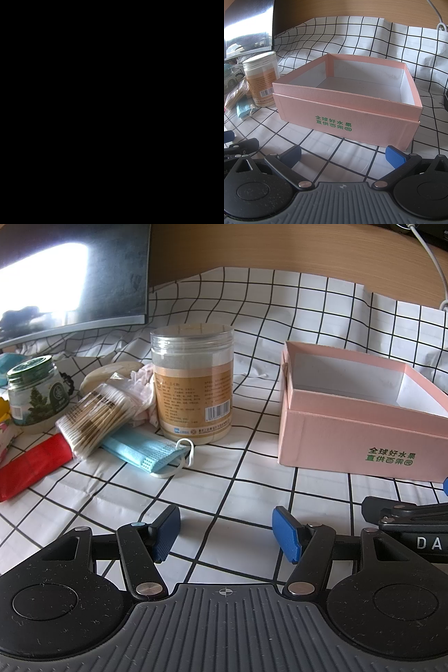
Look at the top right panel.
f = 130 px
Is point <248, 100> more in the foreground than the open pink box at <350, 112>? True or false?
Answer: false
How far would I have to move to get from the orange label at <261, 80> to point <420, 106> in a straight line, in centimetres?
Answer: 25.2
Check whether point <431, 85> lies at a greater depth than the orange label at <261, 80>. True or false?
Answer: true
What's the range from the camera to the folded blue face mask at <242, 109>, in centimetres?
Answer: 22.1
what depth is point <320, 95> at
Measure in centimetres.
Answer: 14.0
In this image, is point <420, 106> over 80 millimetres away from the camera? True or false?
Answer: true
